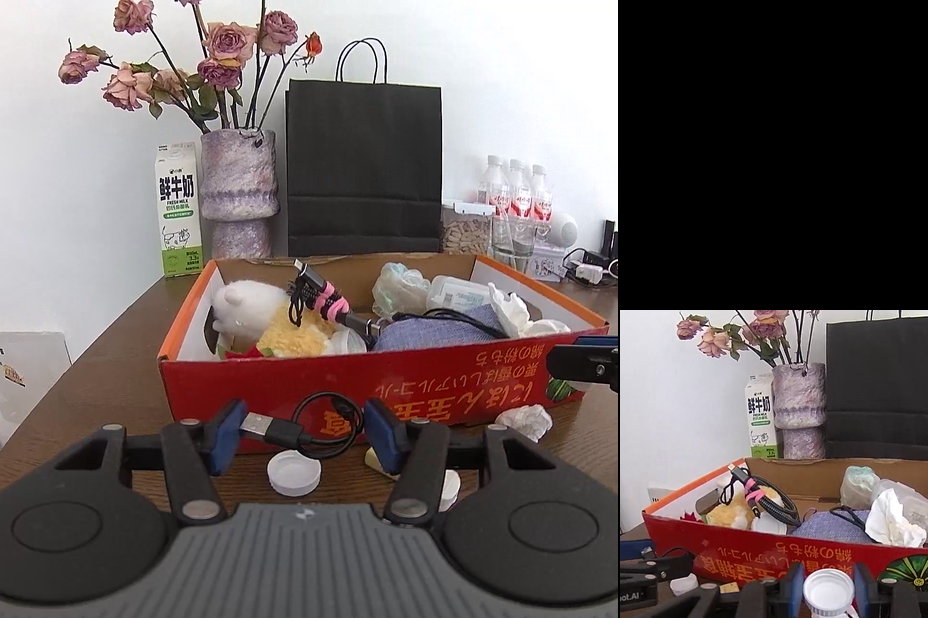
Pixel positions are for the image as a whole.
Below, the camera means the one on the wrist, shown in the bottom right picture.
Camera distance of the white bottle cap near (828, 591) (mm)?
~116 millimeters

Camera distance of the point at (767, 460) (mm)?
~466 millimeters

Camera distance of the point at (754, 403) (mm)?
~698 millimeters

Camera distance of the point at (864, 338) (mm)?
~513 millimeters

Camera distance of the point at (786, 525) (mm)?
~322 millimeters

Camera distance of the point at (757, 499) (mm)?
~307 millimeters

